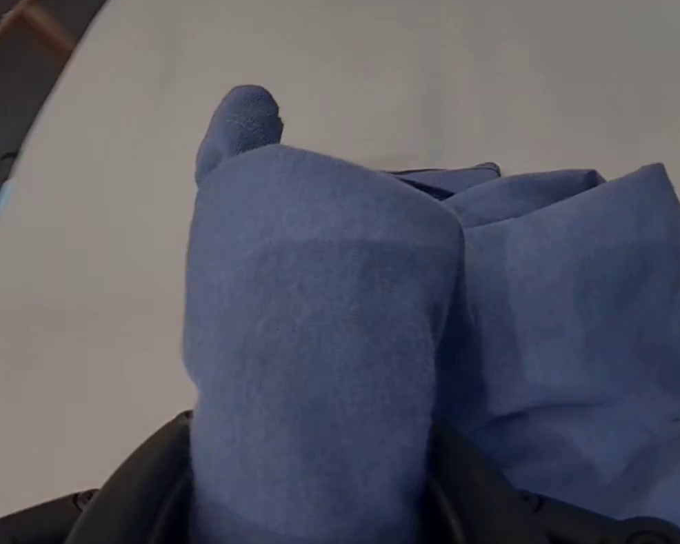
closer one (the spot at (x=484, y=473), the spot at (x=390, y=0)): spot at (x=484, y=473)
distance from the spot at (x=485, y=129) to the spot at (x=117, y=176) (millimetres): 250
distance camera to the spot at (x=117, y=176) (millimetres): 254
